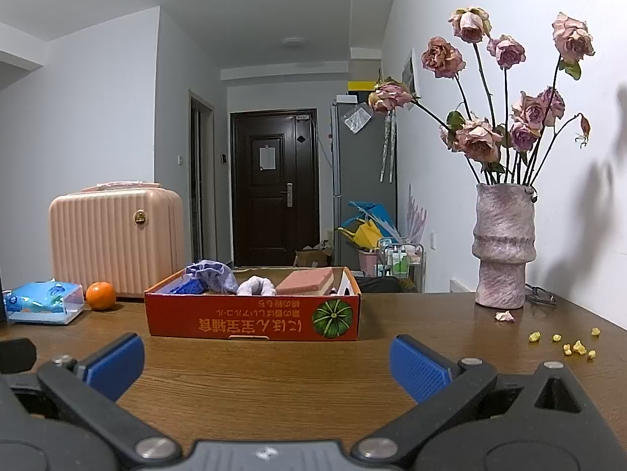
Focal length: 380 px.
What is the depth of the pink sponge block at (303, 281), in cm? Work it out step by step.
True size: about 8.3 cm
Opposite edges: (281, 281), (333, 281)
Apparent size = 333 - 281 = 52 px
Distance = focal length * true size / apparent size = 380 * 8.3 / 52 = 60.7 cm
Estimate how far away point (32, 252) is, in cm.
328.4
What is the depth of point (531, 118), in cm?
49.3
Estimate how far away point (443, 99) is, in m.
1.604
